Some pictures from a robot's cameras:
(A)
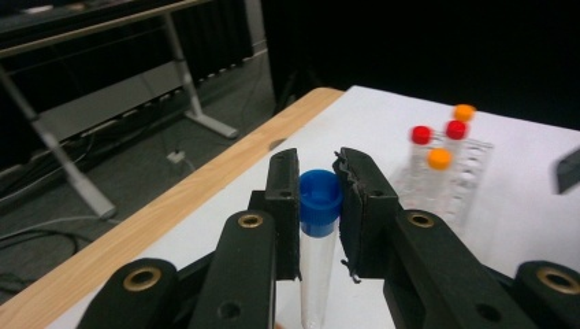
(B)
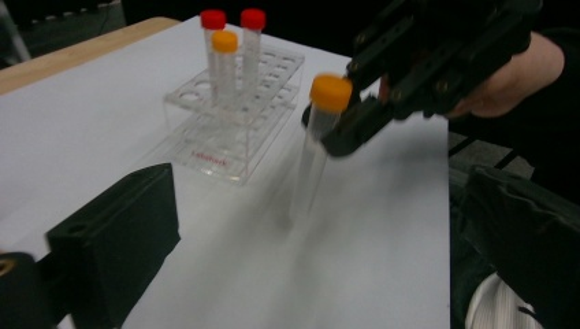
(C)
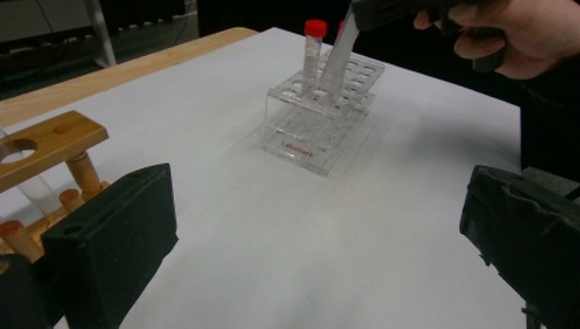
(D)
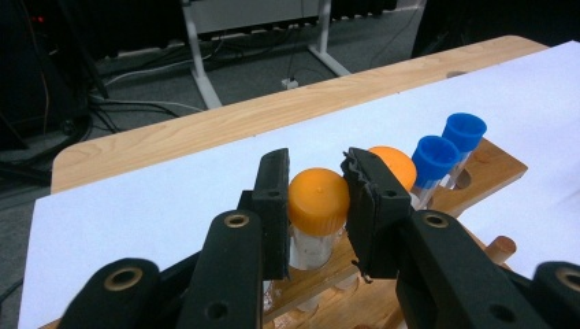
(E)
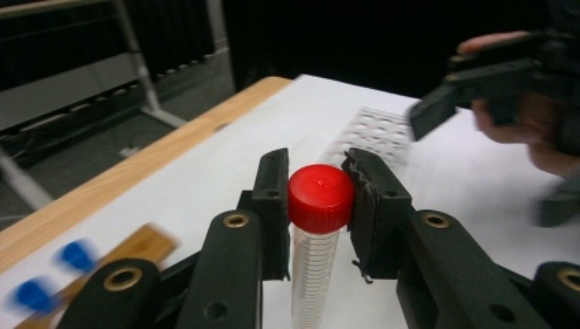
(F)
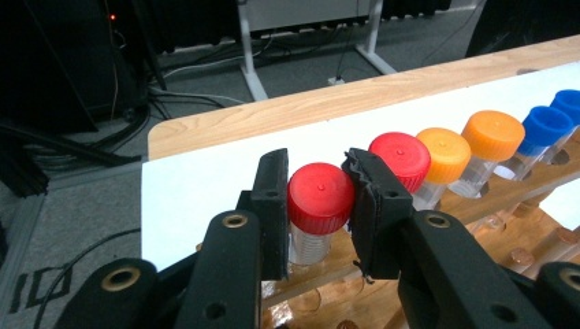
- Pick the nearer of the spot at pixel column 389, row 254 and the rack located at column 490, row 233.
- The spot at pixel column 389, row 254 is in front.
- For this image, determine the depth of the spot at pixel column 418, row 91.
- Roughly 0.42m.
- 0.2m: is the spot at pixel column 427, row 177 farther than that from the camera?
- No
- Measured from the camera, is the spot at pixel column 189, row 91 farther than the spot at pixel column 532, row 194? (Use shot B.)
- Yes
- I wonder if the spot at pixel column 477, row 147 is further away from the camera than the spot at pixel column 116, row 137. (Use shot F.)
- No
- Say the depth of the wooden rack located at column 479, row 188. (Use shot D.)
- Estimated at 0.15m.
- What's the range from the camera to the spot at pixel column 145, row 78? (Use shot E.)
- The camera is 1.66m from the spot at pixel column 145, row 78.
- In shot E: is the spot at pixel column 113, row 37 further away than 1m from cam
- Yes
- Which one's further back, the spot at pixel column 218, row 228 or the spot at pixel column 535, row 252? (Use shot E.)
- The spot at pixel column 535, row 252 is further.
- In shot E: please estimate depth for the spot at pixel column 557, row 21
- I'd say 0.19m.
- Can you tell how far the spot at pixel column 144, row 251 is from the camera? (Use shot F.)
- Maybe 0.22m.
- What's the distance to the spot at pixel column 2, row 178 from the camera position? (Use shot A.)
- Depth: 1.60m.
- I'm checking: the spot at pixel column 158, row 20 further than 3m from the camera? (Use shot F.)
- No
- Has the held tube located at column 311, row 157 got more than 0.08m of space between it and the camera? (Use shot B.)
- Yes
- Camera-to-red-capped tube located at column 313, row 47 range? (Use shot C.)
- 0.30m or so.
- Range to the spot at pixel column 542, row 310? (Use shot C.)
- 0.07m.
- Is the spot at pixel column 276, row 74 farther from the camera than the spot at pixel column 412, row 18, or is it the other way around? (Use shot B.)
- Looks like the spot at pixel column 276, row 74.
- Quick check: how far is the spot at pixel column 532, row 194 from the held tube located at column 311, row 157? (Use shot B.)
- It's about 0.12m.
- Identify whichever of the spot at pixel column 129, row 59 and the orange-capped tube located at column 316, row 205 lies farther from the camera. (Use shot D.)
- I think the spot at pixel column 129, row 59.
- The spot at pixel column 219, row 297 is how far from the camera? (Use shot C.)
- It's roughly 0.21m from the lens.
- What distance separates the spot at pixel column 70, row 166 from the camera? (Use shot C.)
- Roughly 0.20m from the viewpoint.
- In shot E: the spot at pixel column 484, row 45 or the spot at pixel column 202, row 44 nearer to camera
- I'd say the spot at pixel column 484, row 45.
